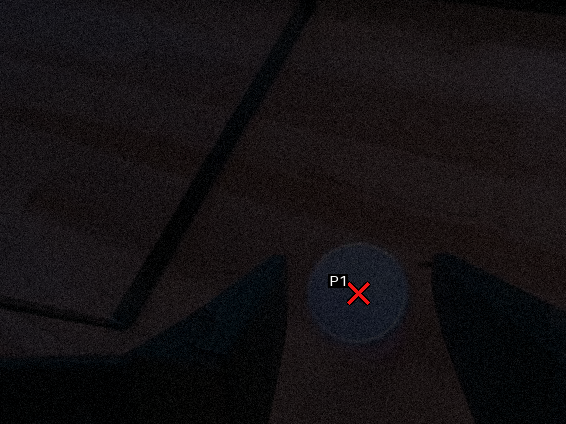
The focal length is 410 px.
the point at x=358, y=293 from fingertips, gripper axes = 0.003 m to the left; 0.005 m down; 0.005 m back
